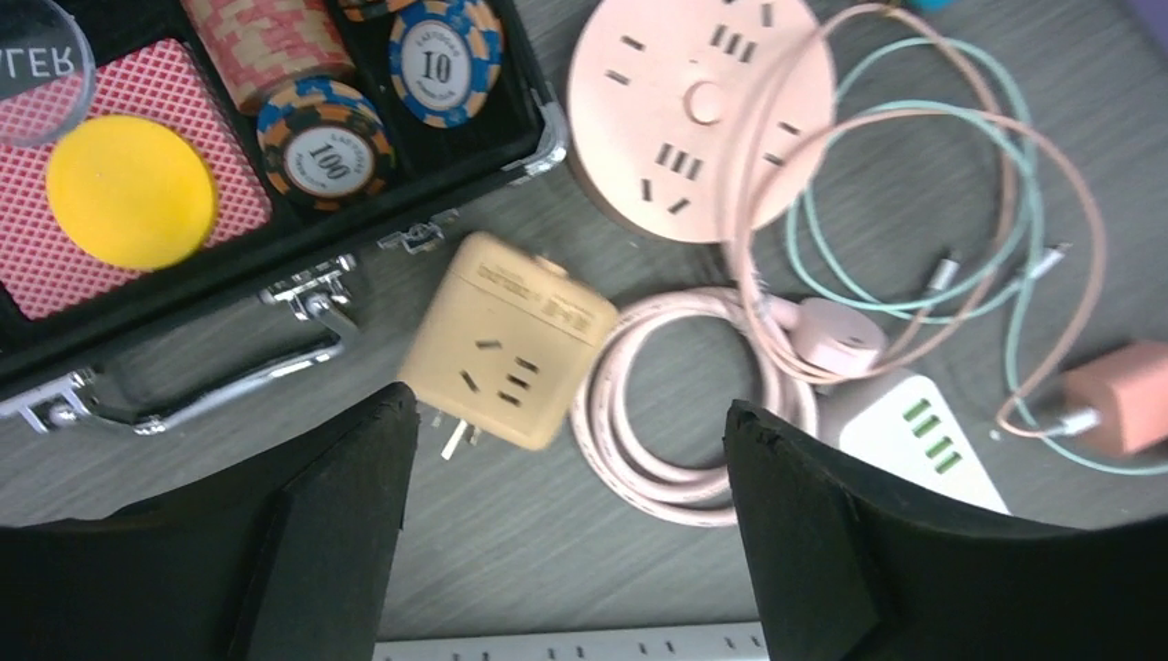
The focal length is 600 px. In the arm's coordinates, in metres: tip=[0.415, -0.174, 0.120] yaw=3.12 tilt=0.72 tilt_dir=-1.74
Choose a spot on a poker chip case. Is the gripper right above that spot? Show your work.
Poker chip case: at (276, 248)
Spot straight below the gripper: (555, 364)
Gap right in the image: about -0.088 m
Gap up in the image: about 0.038 m
Image right, in the arm's axes = (cos(yaw), sin(yaw)) = (cos(3.12), sin(3.12)) = (-1.000, 0.022)
Image up, in the arm's axes = (-sin(yaw), cos(yaw)) = (-0.022, -1.000)
Move = gap right * image right + gap up * image up = -0.088 * (-1.000, 0.022) + 0.038 * (-0.022, -1.000) = (0.087, -0.040) m
Target = tip + move = (0.415, -0.174) + (0.087, -0.040) = (0.502, -0.214) m
Length of the move = sqrt(0.087^2 + (-0.040)^2) = 0.096 m
Lined up (within 0.02 m)? 0.096 >= 0.02, so no
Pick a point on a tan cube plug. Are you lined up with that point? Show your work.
Tan cube plug: at (503, 361)
Spot straight below the gripper: (555, 364)
Gap right in the image: about -0.016 m
Gap up in the image: about 0.002 m
Image right, in the arm's axes = (cos(yaw), sin(yaw)) = (cos(3.12), sin(3.12)) = (-1.000, 0.022)
Image up, in the arm's axes = (-sin(yaw), cos(yaw)) = (-0.022, -1.000)
Move = gap right * image right + gap up * image up = -0.016 * (-1.000, 0.022) + 0.002 * (-0.022, -1.000) = (0.016, -0.002) m
Target = tip + move = (0.415, -0.174) + (0.016, -0.002) = (0.431, -0.176) m
Length of the move = sqrt(0.016^2 + (-0.002)^2) = 0.016 m
Lined up (within 0.02 m)? 0.016 < 0.02, so yes
